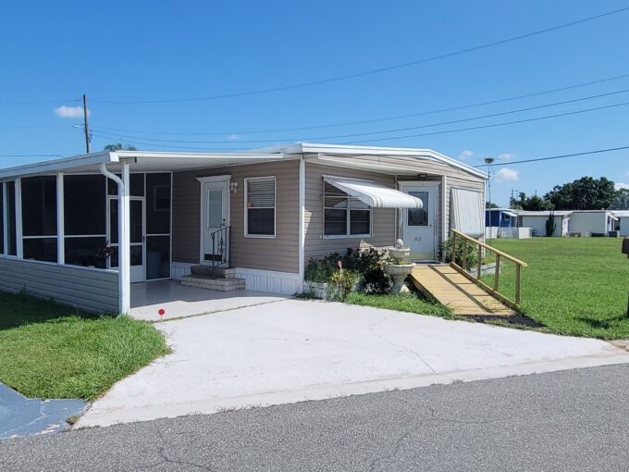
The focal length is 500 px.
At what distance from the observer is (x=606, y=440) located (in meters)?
3.88

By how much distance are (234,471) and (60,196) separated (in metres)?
7.65

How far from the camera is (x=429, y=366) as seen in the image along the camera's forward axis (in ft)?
19.7

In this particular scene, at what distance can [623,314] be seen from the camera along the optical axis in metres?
8.89

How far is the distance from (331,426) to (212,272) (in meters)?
7.84

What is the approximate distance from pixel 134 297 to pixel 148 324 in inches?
111

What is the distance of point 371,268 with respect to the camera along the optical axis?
10977 millimetres

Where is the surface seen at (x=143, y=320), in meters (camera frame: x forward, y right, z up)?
(7.97, -2.73, -1.35)

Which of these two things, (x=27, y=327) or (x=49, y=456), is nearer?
(x=49, y=456)

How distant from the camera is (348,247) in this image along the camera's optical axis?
1177cm

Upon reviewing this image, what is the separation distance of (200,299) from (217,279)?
52.0 inches

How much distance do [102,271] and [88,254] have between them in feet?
11.0

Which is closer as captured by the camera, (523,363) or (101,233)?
(523,363)

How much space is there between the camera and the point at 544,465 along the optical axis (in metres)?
3.48

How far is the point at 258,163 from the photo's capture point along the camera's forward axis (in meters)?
11.0

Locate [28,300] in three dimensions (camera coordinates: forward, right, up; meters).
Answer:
(10.02, -5.76, -1.29)

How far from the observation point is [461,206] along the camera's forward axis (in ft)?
46.0

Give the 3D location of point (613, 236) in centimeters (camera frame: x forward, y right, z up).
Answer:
(5103, 3064, -5)

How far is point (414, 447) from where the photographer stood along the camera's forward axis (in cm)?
377

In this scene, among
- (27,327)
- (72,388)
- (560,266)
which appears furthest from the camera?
(560,266)

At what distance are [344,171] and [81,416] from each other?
827 cm

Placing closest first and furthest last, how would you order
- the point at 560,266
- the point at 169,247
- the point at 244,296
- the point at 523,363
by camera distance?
the point at 523,363 < the point at 244,296 < the point at 169,247 < the point at 560,266

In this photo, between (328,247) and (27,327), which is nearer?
(27,327)
